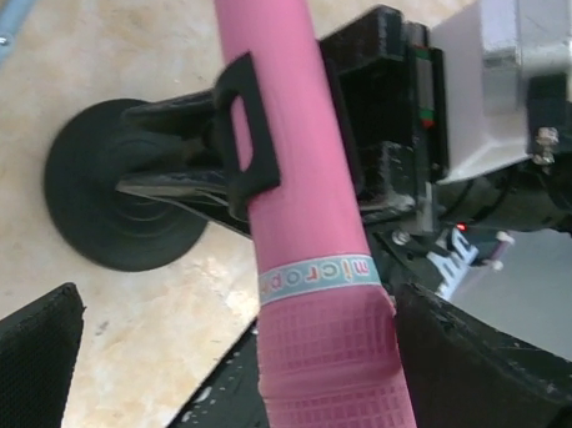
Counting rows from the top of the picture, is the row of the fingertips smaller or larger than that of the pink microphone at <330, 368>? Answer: The row number is smaller for the fingertips.
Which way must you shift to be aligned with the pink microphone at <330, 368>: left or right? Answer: In this image, the pink microphone at <330, 368> sits on the gripper's right.
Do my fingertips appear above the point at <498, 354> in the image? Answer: Yes.
